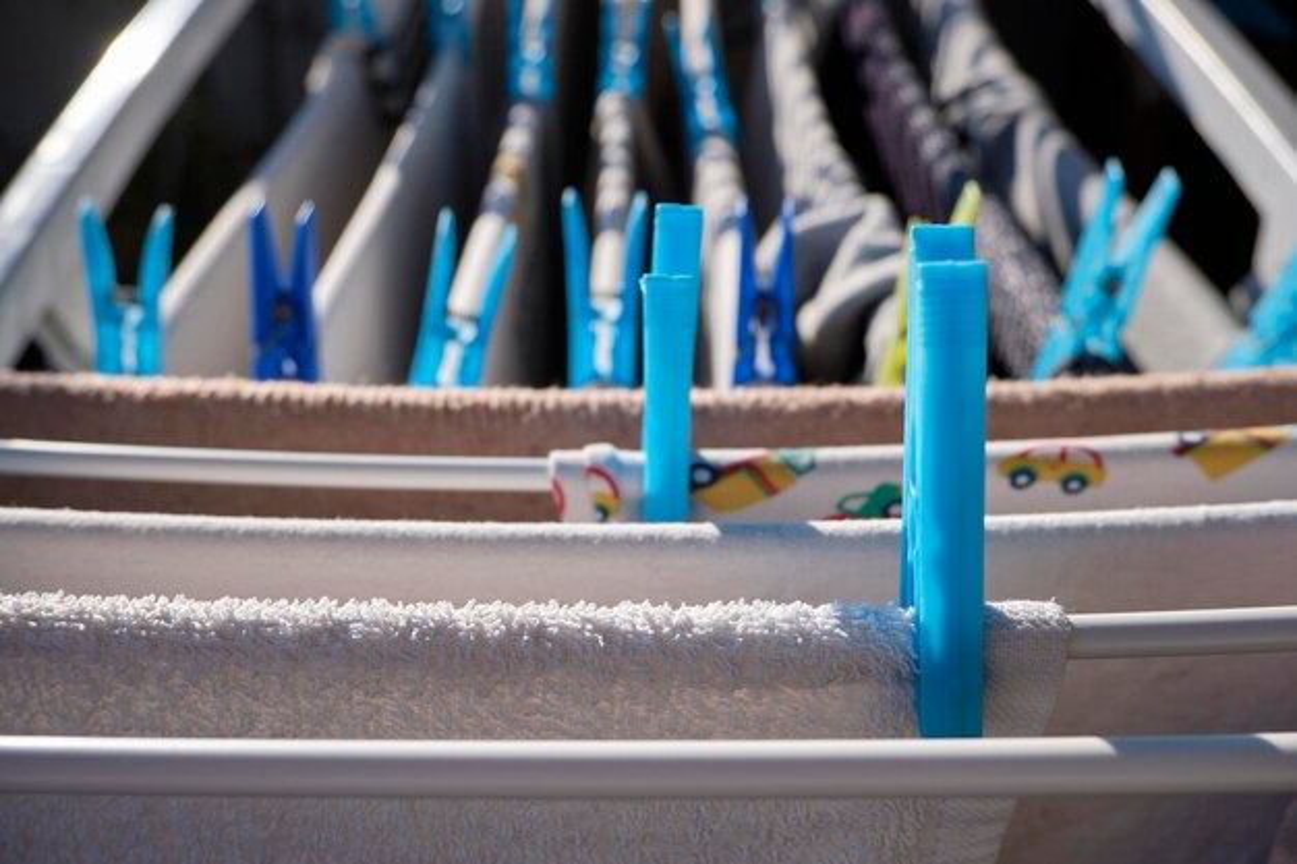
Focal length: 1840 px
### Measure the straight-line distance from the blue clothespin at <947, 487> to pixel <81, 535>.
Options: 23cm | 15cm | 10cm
15cm

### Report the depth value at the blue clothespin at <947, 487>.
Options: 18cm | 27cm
27cm

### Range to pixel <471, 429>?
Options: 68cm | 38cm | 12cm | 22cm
38cm

